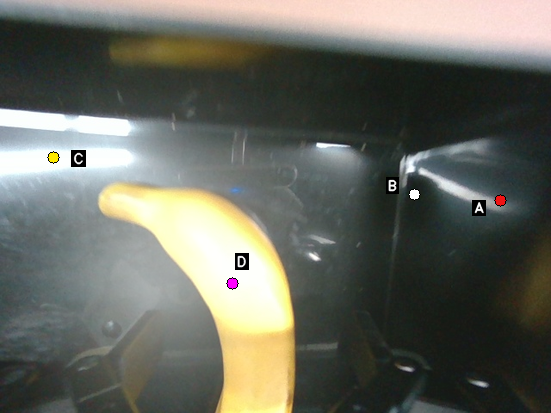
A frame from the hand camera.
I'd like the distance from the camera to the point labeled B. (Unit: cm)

Approximately 17.0 cm

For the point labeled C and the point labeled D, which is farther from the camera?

The point labeled C

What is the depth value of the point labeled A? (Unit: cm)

Approximately 12.4 cm

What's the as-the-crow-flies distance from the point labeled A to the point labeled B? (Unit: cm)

Approximately 4.8 cm

